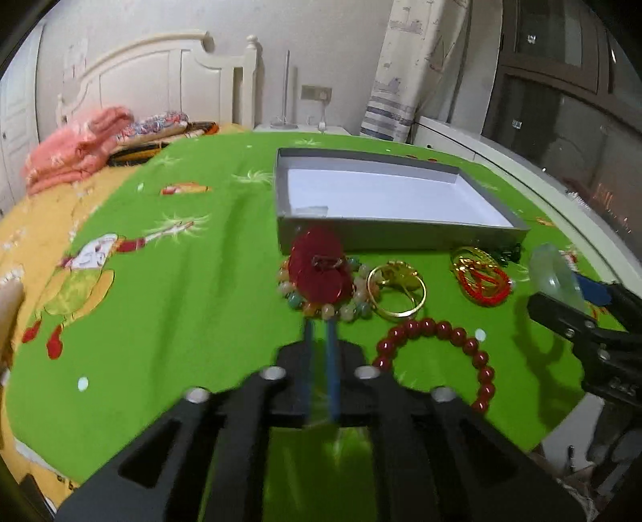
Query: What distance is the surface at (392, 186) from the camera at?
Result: 0.304 m
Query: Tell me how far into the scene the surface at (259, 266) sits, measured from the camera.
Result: 0.179 m
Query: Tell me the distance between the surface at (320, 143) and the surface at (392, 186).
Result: 0.205 m
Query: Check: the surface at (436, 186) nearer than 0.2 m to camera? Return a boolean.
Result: false
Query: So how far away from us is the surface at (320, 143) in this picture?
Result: 0.435 m
